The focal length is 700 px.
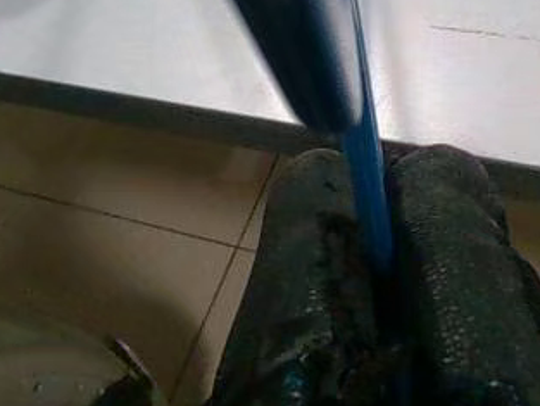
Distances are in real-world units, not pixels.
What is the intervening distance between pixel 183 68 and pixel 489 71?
87mm

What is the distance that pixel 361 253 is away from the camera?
71mm

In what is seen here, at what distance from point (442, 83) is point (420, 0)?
0.098 ft

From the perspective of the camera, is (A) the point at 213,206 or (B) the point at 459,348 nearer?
(B) the point at 459,348

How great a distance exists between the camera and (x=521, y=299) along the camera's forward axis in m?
0.062

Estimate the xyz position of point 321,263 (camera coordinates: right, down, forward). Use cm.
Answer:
(0.5, 0.6, 6.6)

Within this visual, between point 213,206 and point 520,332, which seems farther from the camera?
point 213,206

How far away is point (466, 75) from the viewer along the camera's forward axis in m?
0.174

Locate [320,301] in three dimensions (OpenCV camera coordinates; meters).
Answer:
(0.005, 0.009, 0.062)

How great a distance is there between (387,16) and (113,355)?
1.817 feet

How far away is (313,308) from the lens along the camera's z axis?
6.2 centimetres

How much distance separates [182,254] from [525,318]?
87.5 cm

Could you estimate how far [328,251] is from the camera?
6.8cm

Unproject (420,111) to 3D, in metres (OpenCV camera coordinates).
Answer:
(0.038, -0.023, 0.170)

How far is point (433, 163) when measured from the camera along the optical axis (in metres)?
0.080

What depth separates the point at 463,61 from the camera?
17.6 centimetres

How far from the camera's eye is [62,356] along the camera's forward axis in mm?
554

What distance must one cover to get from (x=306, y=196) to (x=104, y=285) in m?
0.869

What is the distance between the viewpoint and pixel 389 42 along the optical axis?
0.182 meters
